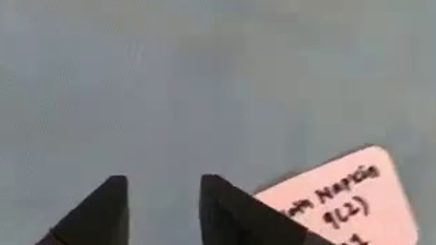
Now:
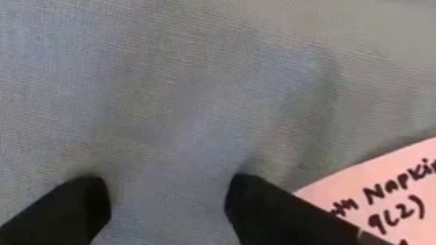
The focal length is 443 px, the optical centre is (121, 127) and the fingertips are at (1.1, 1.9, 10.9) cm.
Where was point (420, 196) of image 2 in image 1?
[362, 197]
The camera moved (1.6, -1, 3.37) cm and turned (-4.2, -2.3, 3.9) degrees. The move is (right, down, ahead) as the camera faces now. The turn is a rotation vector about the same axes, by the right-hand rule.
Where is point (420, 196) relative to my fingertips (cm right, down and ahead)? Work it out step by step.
Same point in image 1: (362, 197)
Lens distortion: small
With the camera's turn undone = (362, 197) rotated by (4.2, 2.3, -3.9) degrees = (387, 148)
Parallax in y = 148 - 196 = -48 px
Pixels from centre = 148 - 127 = 21 px
Depth = (focal length * move down - pixels from centre * move ahead) / parallax = (443 * (-1) - 21 * 3.37) / (-48) = (-443 - 70.77) / (-48) = -513.77 / (-48) = 10.7 cm
Right of the camera = (x - centre x) * depth / focal length = (420 - 121) * 10.7 / 443 = 7.2 cm
Down from the camera = (y - centre y) * depth / focal length = (196 - 127) * 10.7 / 443 = 1.7 cm
From the fingertips = (right, down, depth) - fingertips = (7.2, 1.7, 10.7) - (1.1, 1.9, 10.9) = (6.1, -0.2, -0.2) cm
Between the fingers? no
